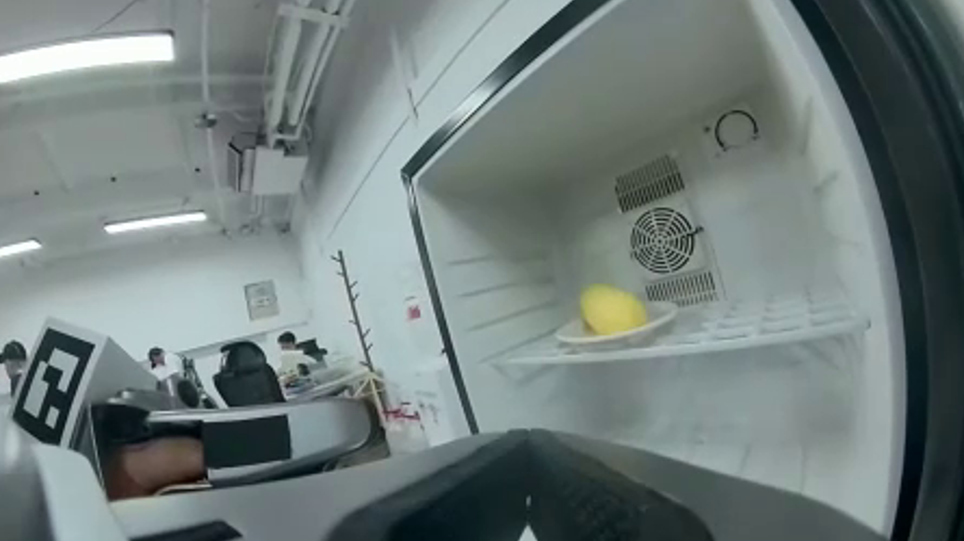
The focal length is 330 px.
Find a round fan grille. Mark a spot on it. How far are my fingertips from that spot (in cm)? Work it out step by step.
Where the fingertips would meet: pixel (510, 422), depth ≈ 10.7 cm
Round fan grille: pixel (663, 236), depth ≈ 37.8 cm
Ahead = object depth - fingertip depth = 37.8 - 10.7 = 27.1 cm
Right of the fingertips ≈ 16.9 cm
Down from the fingertips ≈ -9.2 cm
Distance = sqrt(ahead^2 + right^2 + down^2) = sqrt(27.1^2 + 16.9^2 + (-9.2)^2) = 33.2 cm
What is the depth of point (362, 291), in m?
2.33
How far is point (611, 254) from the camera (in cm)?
43.6
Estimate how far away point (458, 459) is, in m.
0.08
